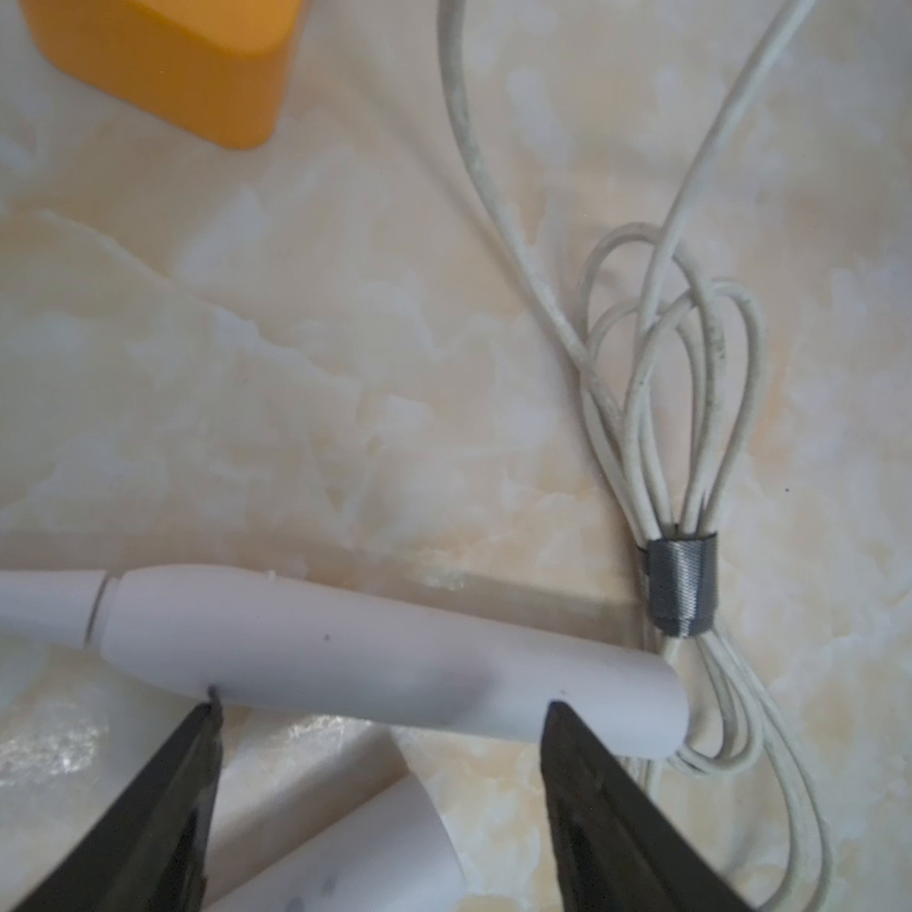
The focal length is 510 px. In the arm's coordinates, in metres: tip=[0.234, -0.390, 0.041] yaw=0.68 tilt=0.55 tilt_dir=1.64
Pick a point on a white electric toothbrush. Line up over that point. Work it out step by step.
White electric toothbrush: pixel (297, 647)
Where the gripper would land: (380, 726)
Offset right in the picture ≈ -0.016 m
Offset up in the picture ≈ 0.017 m
Picture right, in the arm's axes = (cos(yaw), sin(yaw)) = (cos(0.68), sin(0.68)) = (0.778, 0.629)
Picture up, in the arm's axes = (-sin(yaw), cos(yaw)) = (-0.629, 0.778)
Move = offset right * picture right + offset up * picture up = -0.016 * (0.778, 0.629) + 0.017 * (-0.629, 0.778) = (-0.023, 0.003) m
Goal = tip + move = (0.234, -0.390) + (-0.023, 0.003) = (0.211, -0.387) m
Distance to move = sqrt((-0.023)^2 + 0.003^2) = 0.023 m
Lined up to begin with (within 0.02 m)? 0.023 >= 0.02, so no
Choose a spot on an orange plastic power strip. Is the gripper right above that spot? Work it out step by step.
Orange plastic power strip: pixel (191, 58)
Where the gripper would land: (380, 726)
Offset right in the picture ≈ -0.033 m
Offset up in the picture ≈ 0.112 m
Picture right, in the arm's axes = (cos(yaw), sin(yaw)) = (cos(0.68), sin(0.68)) = (0.778, 0.629)
Picture up, in the arm's axes = (-sin(yaw), cos(yaw)) = (-0.629, 0.778)
Move = offset right * picture right + offset up * picture up = -0.033 * (0.778, 0.629) + 0.112 * (-0.629, 0.778) = (-0.096, 0.066) m
Goal = tip + move = (0.234, -0.390) + (-0.096, 0.066) = (0.138, -0.324) m
Distance to move = sqrt((-0.096)^2 + 0.066^2) = 0.116 m
Lined up (within 0.02 m)? 0.116 >= 0.02, so no
